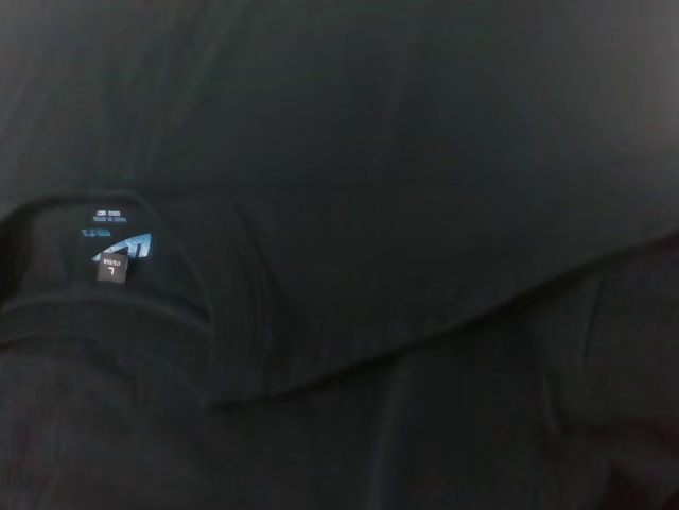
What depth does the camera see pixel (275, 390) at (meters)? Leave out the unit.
0.260
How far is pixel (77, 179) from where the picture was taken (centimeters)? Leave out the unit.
36.4
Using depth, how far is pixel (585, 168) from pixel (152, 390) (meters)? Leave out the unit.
0.202
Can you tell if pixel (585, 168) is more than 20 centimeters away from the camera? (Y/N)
Y
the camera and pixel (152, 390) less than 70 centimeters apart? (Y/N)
Y
